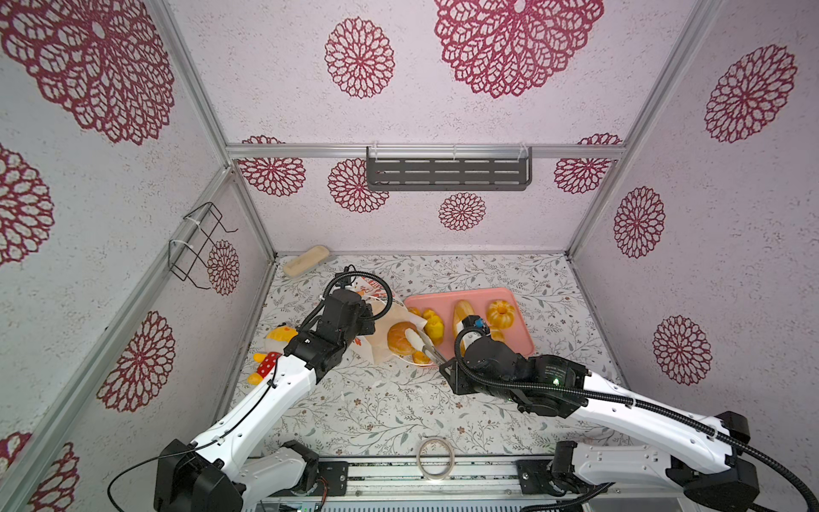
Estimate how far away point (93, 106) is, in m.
0.563
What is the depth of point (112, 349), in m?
0.562
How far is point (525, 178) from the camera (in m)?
0.945
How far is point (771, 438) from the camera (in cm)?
60.1
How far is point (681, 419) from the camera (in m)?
0.419
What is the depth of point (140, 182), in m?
0.667
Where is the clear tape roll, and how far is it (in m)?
(432, 477), 0.754 m
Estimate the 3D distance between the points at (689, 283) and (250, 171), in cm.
126.0
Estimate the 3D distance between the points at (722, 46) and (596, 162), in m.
0.354
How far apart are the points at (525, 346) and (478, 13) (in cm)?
87.2
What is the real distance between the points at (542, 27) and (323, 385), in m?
1.058
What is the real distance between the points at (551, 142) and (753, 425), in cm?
81.3
